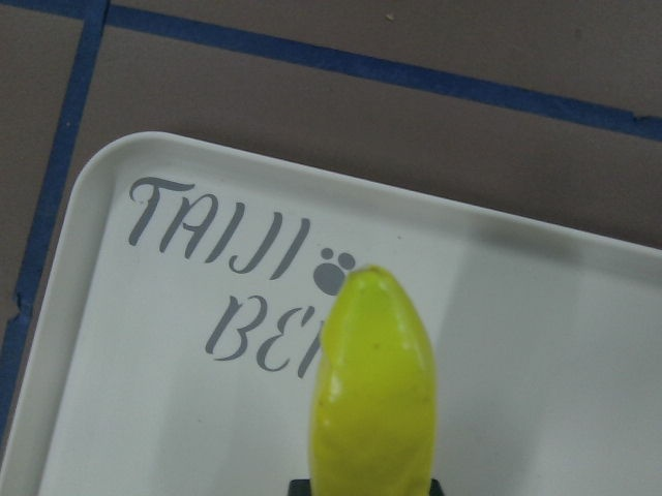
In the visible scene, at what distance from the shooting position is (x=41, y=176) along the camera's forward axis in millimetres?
211

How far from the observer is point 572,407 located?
0.623ft

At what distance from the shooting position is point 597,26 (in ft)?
0.653

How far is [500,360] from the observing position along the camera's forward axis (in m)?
0.193

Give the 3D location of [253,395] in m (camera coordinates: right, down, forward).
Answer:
(-0.032, 0.060, 0.198)

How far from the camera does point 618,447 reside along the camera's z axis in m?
0.188

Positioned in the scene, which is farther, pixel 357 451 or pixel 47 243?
pixel 47 243

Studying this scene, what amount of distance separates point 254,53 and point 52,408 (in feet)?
0.570

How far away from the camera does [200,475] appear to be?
197 mm

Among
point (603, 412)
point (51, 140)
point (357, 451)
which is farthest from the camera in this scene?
point (51, 140)

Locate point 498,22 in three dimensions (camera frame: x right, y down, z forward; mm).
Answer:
(70, -96, 202)

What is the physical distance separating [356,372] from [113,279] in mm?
117

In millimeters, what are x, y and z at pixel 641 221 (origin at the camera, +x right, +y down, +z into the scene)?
(125, -12, 194)

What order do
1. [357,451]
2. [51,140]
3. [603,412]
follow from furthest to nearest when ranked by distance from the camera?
[51,140] → [603,412] → [357,451]

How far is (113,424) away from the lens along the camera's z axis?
0.201m

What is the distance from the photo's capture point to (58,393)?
202 millimetres

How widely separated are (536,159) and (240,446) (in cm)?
16.9

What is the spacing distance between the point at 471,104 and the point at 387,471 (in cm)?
14.5

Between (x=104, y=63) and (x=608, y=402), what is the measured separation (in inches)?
10.01

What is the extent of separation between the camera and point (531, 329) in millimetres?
193

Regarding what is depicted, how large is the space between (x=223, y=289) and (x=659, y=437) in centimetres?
18.3

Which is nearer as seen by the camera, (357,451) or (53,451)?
(357,451)

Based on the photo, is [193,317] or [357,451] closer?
[357,451]
